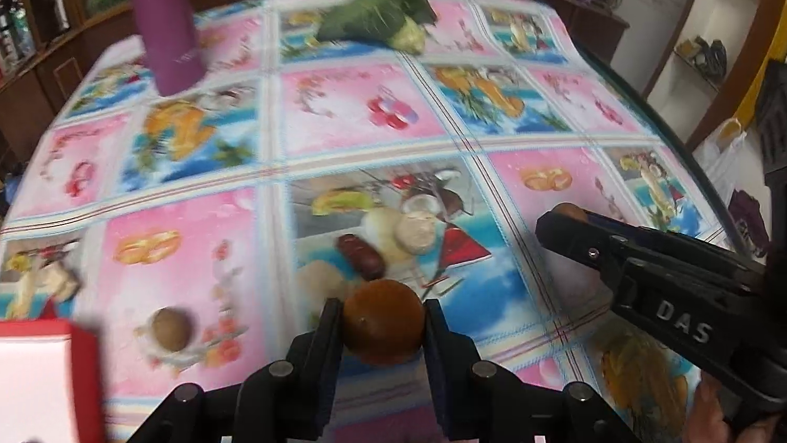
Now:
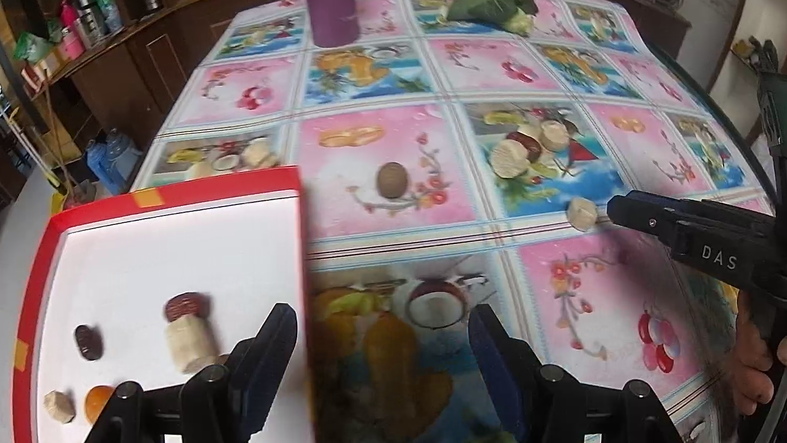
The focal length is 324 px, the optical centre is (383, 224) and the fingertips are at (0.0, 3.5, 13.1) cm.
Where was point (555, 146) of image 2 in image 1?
[414, 249]
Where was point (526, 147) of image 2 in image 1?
[355, 263]
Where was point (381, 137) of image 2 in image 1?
[176, 248]
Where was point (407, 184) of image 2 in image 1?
[192, 331]
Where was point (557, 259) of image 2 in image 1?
out of view
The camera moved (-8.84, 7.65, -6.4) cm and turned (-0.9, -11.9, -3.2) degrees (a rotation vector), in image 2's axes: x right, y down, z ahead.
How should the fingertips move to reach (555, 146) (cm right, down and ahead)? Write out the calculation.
In image 1: (414, 249)
Lens distortion: too large to triangulate
Depth ≈ 23.1 cm
Right of the camera ≈ 14.0 cm
Down from the camera ≈ -6.3 cm
From the fingertips = (right, down, depth) − fingertips = (14.0, -6.3, 23.1) − (0.0, 3.5, 13.1) = (14.0, -9.8, 10.0) cm
Between the fingers? no
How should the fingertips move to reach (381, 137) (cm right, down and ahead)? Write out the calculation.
In image 1: (176, 248)
Lens distortion: too large to triangulate
Depth ≈ 25.5 cm
Right of the camera ≈ -0.2 cm
Down from the camera ≈ -7.1 cm
From the fingertips = (right, down, depth) − fingertips = (-0.2, -7.1, 25.5) − (0.0, 3.5, 13.1) = (-0.2, -10.6, 12.4) cm
Between the fingers? no
